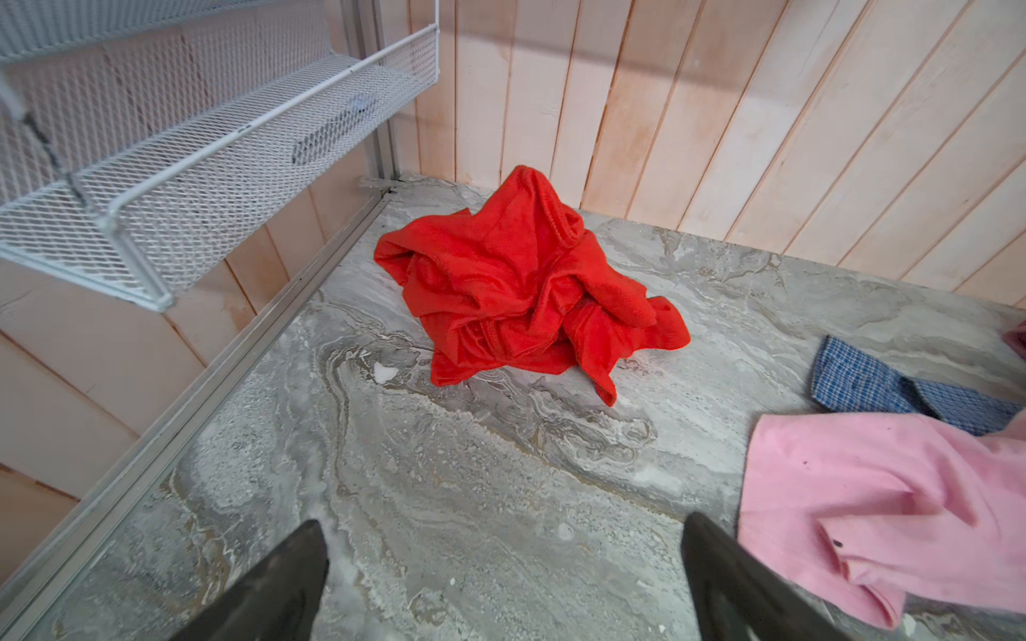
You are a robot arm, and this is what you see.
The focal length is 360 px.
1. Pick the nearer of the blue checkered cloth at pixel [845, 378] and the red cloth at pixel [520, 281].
The red cloth
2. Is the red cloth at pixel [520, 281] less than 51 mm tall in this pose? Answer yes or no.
No
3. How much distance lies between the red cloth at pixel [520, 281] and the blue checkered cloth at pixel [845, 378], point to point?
309 mm
